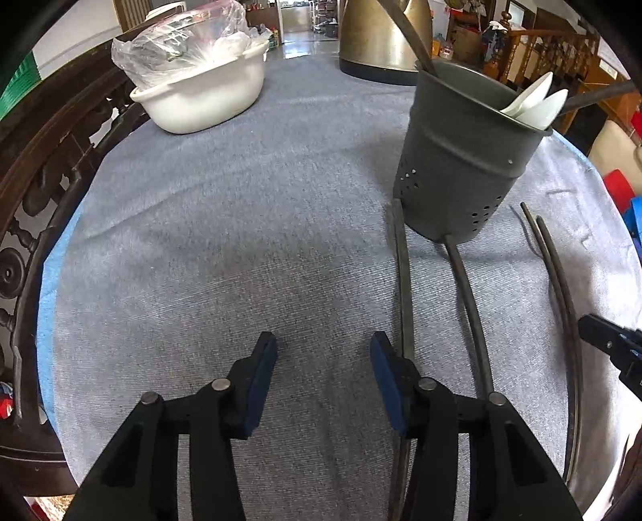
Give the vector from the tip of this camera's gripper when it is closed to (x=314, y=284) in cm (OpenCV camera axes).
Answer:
(-0.3, -2.9, 0.5)

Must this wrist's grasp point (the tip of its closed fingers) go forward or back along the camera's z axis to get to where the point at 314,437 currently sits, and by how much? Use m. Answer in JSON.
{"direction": "back", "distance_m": 0.030}

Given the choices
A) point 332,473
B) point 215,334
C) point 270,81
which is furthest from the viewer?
point 270,81

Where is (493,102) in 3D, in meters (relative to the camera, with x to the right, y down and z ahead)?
(0.103, -0.102, 0.091)

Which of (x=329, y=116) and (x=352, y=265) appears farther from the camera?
(x=329, y=116)

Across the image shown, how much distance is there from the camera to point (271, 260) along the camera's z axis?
5.62 inches

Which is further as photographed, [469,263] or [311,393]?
[469,263]

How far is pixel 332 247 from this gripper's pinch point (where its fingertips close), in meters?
0.053

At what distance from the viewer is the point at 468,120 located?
0.073 m

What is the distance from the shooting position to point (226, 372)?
0.115 meters

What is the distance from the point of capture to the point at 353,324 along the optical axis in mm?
125

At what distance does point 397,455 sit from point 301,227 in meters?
0.142

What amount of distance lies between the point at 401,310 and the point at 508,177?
92mm

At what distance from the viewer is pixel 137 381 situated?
110 mm

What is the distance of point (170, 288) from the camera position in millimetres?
137

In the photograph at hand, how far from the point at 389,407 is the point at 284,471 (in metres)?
0.067

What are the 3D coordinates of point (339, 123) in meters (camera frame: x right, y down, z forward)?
(0.019, -0.148, 0.208)

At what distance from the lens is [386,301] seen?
0.425 feet

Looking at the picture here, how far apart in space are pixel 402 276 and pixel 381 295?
1.7 centimetres

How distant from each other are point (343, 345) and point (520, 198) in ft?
0.686

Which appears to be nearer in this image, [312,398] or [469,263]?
[312,398]

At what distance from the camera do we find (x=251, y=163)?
184 mm

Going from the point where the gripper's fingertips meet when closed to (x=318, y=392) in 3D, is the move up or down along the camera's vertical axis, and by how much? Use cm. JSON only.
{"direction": "down", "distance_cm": 2.3}

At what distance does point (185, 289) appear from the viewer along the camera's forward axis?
0.136 metres

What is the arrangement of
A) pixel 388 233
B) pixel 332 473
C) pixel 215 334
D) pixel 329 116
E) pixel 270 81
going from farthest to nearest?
pixel 270 81 > pixel 329 116 > pixel 388 233 > pixel 215 334 > pixel 332 473

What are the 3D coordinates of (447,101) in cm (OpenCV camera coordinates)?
(5.3, -7.2, 7.3)

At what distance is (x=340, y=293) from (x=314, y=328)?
2.4 cm
